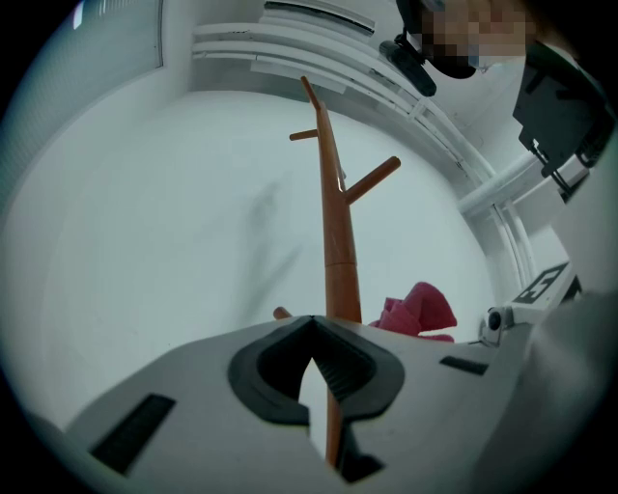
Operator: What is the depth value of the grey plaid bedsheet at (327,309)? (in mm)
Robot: I can't tell, because I don't see any grey plaid bedsheet.
Operator: Is it the surface at (269,225) or the pole at (339,252) that's closer to the camera?
Robot: Weighing the surface at (269,225) against the pole at (339,252) for camera distance, the nearer is the pole at (339,252).
